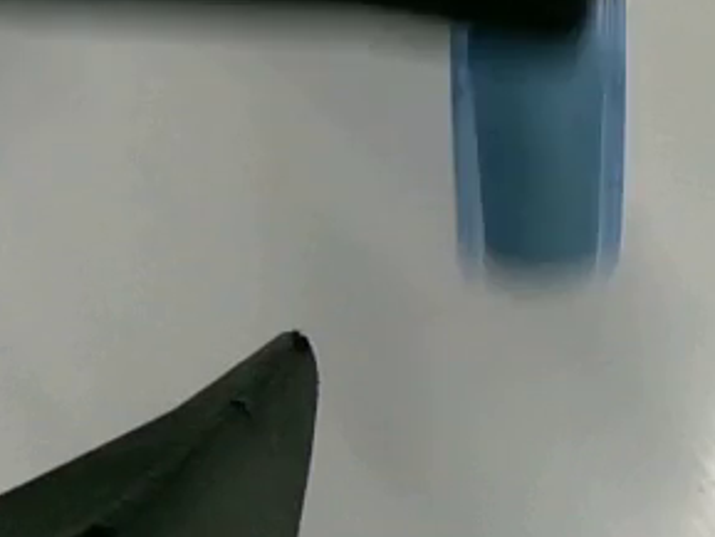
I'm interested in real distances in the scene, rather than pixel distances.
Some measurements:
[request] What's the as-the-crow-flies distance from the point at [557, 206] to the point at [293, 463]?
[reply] 5.4 cm
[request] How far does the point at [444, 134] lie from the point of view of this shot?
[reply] 40.0 cm
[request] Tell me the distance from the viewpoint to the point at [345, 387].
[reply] 40.0 cm
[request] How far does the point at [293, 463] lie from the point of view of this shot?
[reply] 13.8 cm
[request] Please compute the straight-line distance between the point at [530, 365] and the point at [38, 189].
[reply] 22.6 cm
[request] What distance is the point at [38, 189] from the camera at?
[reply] 44.9 cm
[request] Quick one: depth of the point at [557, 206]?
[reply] 14.7 cm
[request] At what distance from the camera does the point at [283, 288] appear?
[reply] 41.2 cm
